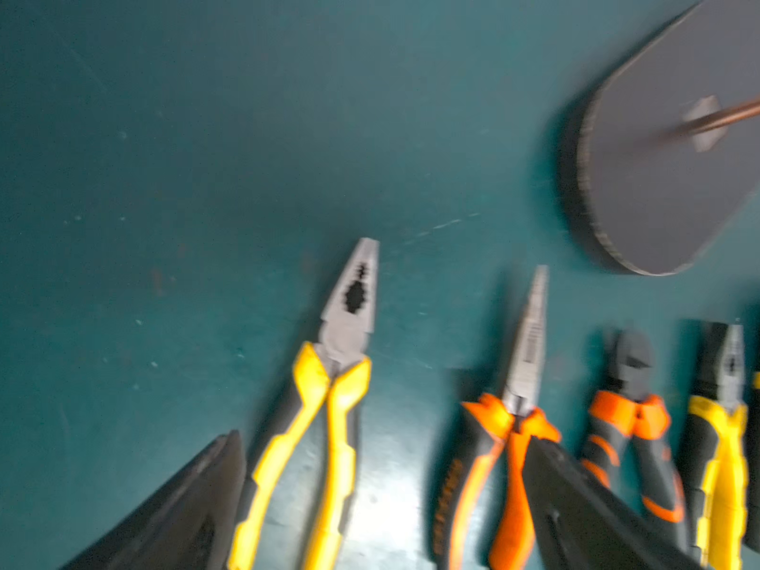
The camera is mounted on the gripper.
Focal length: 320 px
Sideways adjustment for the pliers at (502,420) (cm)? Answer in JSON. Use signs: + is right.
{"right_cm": 6.1}
